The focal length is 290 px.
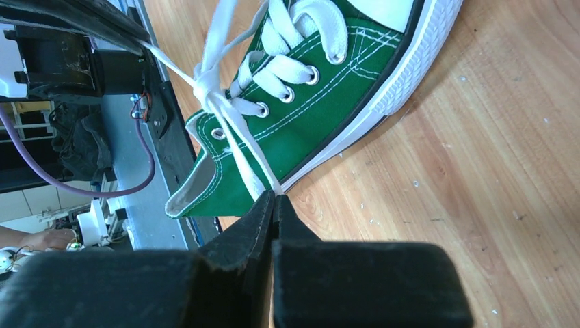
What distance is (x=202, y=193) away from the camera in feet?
0.742

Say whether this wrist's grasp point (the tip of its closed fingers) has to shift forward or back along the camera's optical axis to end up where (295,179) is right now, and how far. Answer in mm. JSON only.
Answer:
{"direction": "forward", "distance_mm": 56}

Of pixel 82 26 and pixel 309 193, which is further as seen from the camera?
pixel 309 193

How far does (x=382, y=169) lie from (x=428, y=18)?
0.084 meters

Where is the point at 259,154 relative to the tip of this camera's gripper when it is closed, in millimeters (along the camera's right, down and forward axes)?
(-8, -22, 0)

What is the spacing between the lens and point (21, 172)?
3.295 m

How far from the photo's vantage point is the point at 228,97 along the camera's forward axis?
16.7 cm

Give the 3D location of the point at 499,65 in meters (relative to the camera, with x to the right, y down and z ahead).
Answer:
(0.088, -0.040, 0.120)

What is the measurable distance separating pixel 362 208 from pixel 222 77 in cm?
18.9

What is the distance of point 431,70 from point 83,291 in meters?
0.154

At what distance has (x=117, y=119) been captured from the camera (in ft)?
2.150

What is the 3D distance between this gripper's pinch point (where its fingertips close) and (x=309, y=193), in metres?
0.077

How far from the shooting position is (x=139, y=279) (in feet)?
0.104

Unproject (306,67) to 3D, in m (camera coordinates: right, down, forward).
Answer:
(0.009, -0.045, 0.140)

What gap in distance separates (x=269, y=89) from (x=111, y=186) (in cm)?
82.0

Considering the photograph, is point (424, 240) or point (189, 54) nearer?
point (424, 240)

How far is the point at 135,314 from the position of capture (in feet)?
0.097

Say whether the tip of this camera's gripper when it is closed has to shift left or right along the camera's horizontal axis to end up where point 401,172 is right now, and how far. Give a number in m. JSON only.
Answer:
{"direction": "right", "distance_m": 0.069}

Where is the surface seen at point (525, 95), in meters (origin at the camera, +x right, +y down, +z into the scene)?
(0.095, -0.027, 0.116)

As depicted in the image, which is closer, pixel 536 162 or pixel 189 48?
pixel 536 162

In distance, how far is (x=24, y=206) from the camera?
3.286m

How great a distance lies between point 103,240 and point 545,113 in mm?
1137

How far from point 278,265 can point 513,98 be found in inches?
5.23

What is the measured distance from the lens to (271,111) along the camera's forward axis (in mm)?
163

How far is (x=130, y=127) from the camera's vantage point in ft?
1.925

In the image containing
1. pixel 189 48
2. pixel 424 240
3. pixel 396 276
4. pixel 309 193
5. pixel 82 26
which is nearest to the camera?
pixel 396 276

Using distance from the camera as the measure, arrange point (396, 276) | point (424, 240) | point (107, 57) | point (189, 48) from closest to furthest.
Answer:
1. point (396, 276)
2. point (424, 240)
3. point (189, 48)
4. point (107, 57)
